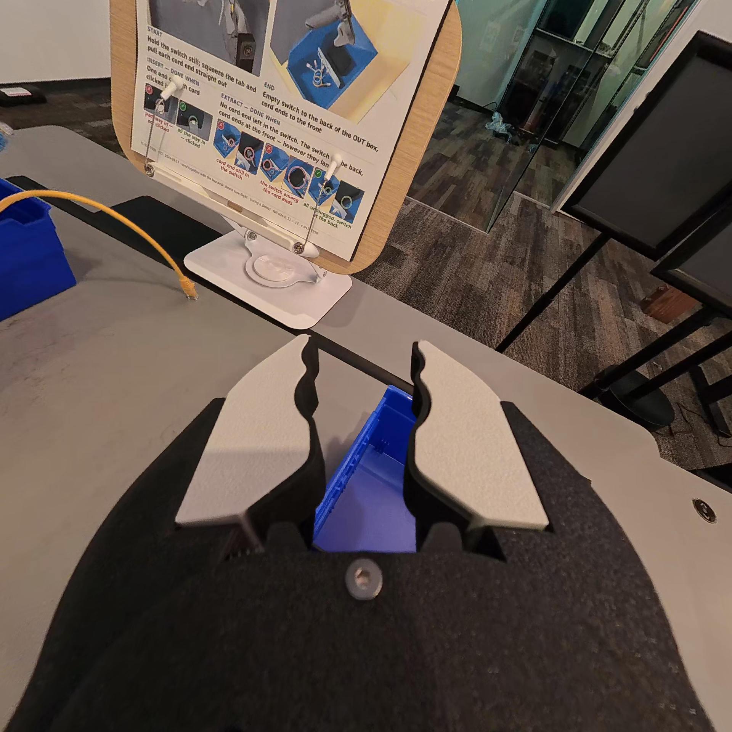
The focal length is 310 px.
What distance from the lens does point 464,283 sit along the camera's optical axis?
1.98 m

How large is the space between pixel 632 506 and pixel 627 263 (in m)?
3.40

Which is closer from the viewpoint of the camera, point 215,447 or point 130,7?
point 215,447

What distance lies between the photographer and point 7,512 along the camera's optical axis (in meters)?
0.25

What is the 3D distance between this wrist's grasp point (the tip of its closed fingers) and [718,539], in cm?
64.4

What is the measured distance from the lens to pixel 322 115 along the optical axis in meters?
0.28

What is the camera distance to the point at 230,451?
0.242 feet

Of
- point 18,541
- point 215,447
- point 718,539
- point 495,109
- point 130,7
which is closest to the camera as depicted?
point 215,447

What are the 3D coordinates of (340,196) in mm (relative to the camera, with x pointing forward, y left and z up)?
(307, 26, 169)

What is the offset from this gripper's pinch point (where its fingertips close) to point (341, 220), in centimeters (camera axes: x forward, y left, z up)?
(17.2, 2.5, 13.9)

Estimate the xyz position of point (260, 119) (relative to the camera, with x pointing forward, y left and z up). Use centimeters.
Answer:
(30.1, 10.3, 24.1)

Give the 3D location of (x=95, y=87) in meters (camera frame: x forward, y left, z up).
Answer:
(2.363, 2.084, 2.143)

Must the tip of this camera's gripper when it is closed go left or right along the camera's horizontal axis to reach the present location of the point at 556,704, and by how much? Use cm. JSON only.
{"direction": "right", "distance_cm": 2.4}

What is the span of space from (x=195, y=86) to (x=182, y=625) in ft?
1.43

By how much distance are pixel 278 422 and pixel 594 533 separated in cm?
7.3

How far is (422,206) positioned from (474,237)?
1.666 ft

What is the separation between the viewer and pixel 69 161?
0.54m

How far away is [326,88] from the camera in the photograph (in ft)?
0.90

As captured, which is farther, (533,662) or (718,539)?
(718,539)

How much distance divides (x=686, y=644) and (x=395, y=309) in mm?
523

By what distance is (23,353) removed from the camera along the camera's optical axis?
0.33 metres

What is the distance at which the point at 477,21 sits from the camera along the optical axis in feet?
15.21

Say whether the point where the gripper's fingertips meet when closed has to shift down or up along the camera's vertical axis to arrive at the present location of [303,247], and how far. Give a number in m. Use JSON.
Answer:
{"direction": "up", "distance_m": 0.114}

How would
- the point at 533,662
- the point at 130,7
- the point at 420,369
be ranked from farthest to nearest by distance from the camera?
1. the point at 130,7
2. the point at 420,369
3. the point at 533,662

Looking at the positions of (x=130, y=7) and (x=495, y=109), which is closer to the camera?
(x=130, y=7)

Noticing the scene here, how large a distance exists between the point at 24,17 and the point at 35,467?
331.1 cm

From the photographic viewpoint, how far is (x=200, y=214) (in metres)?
0.54
